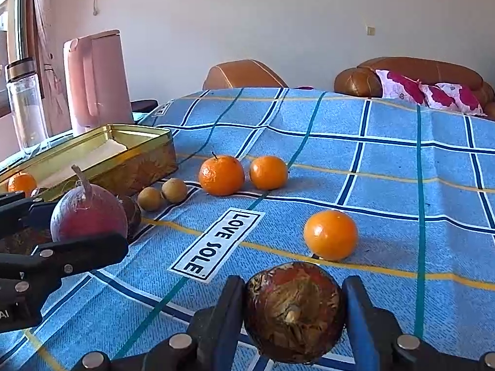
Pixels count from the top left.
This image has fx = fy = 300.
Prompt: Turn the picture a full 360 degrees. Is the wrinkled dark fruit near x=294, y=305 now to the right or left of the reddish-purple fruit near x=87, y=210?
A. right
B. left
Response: A

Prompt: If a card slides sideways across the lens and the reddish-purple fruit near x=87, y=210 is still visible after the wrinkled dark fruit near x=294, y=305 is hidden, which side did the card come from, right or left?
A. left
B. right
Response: B

